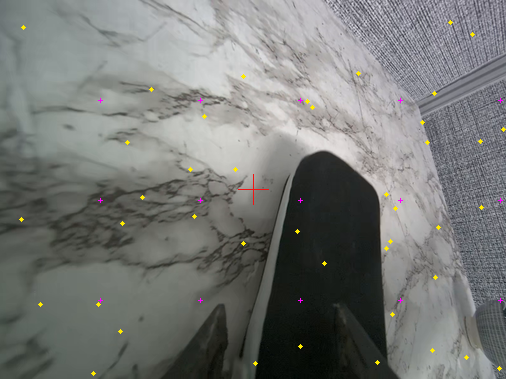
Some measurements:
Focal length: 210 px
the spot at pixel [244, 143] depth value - 14.9 centimeters
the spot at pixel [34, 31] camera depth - 9.9 centimeters
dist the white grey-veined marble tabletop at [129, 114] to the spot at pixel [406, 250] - 33.6 centimeters
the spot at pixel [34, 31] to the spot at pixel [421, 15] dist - 53.4 centimeters
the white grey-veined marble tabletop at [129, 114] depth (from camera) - 11.1 centimeters
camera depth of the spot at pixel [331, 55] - 27.8 centimeters
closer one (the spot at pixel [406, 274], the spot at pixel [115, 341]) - the spot at pixel [115, 341]
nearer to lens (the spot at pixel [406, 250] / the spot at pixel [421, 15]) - the spot at pixel [406, 250]
